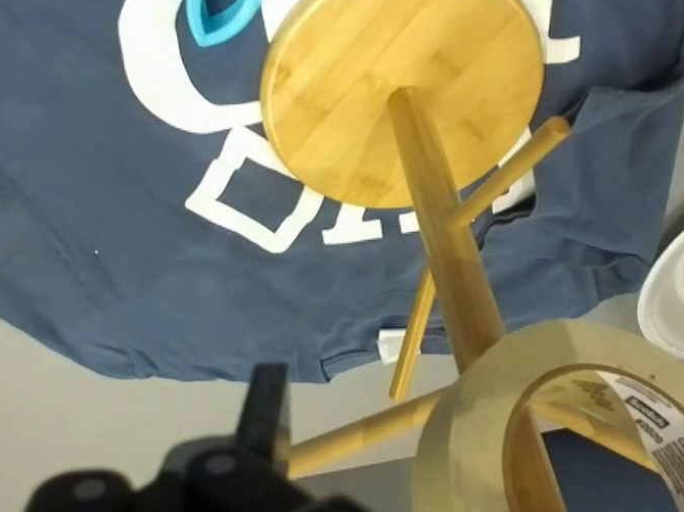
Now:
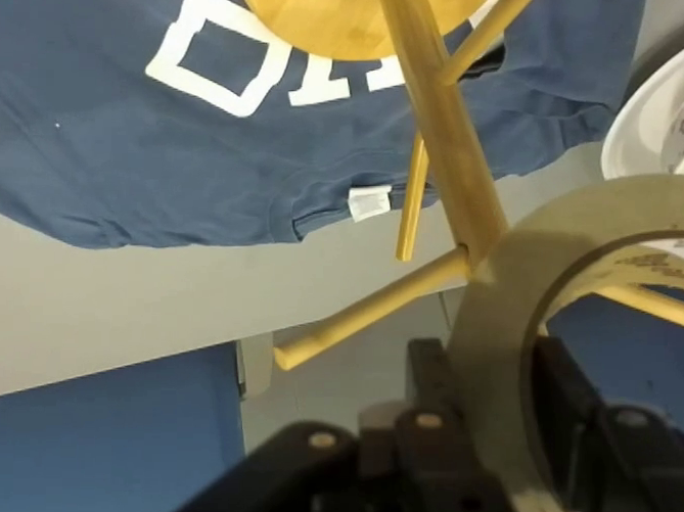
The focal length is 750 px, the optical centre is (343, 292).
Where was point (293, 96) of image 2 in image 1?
[327, 235]
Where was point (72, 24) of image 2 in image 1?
[119, 156]
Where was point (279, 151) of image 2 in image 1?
[310, 289]
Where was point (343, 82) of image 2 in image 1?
[376, 223]
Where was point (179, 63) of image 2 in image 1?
[218, 198]
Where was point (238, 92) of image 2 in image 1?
[273, 228]
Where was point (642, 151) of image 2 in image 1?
[679, 305]
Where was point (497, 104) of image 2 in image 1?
[529, 252]
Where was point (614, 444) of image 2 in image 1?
on the gripper
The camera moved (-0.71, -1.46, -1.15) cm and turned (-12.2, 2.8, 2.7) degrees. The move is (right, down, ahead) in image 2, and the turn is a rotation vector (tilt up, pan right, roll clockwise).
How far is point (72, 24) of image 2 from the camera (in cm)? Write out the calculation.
Same point in image 1: (119, 156)
Lens distortion: small
With the camera's turn undone = (119, 156) rotated by (12.2, -2.8, -2.7) degrees = (52, -9)
Disparity in y = -9 - 24 = -33 px
Pixels from centre = -9 - 292 = -301 px
Depth = (focal length * move down - pixels from centre * move ahead) / disparity = (750 * (-1.46) - (-301) * (-1.15)) / (-33) = (-1095 - 346.15) / (-33) = -1441.15 / (-33) = 43.7 cm
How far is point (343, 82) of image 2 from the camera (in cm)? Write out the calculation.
Same point in image 1: (376, 223)
Lens distortion: small
With the camera's turn undone = (376, 223) rotated by (12.2, -2.8, -2.7) degrees = (333, 56)
Disparity in y = 56 - 82 = -26 px
Pixels from centre = 56 - 292 = -236 px
Depth = (focal length * move down - pixels from centre * move ahead) / disparity = (750 * (-1.46) - (-236) * (-1.15)) / (-26) = (-1095 - 271.4) / (-26) = -1366.4 / (-26) = 52.6 cm
